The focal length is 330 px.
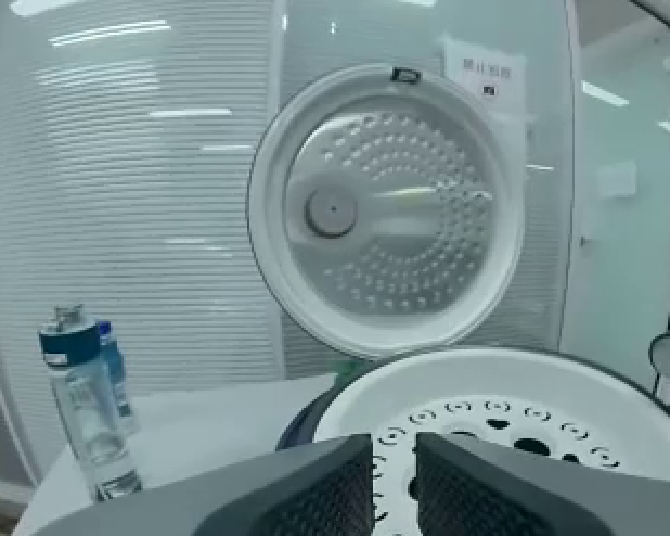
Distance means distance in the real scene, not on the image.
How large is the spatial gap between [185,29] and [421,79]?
95.3 cm

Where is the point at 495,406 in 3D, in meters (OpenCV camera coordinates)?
(0.127, 0.114, 0.232)

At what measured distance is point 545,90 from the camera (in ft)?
3.160

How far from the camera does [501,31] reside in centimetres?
92.2

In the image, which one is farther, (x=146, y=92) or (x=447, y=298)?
(x=146, y=92)

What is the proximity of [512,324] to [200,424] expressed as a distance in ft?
3.486

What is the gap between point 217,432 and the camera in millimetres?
519

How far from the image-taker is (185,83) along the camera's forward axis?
868 mm

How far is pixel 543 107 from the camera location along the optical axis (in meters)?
0.972

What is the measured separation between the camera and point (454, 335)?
29.5cm

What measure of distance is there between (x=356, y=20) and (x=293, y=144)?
92.4 centimetres

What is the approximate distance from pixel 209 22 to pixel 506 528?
1200mm

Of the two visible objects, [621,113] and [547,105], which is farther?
[621,113]

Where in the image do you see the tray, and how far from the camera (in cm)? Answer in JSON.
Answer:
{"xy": [525, 419], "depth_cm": 21.1}

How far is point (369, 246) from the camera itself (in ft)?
0.935

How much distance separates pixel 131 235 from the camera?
91.0 centimetres

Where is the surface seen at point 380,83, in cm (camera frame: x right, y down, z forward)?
(3.6, -16.4, 26.7)
